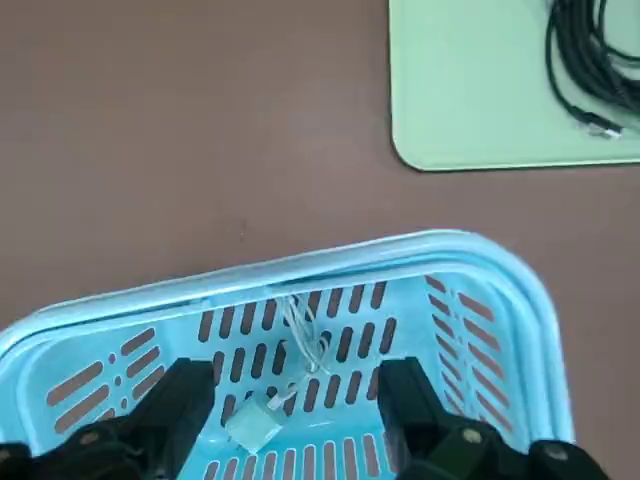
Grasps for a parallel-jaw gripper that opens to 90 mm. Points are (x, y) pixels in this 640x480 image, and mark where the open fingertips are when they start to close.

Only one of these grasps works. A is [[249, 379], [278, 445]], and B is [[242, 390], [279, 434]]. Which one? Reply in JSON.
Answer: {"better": "B", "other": "blocked"}

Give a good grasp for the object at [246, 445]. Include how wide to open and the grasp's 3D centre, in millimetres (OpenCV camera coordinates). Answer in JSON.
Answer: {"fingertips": [[244, 386], [290, 430]], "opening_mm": 66, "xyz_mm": [-56, 166, 390]}

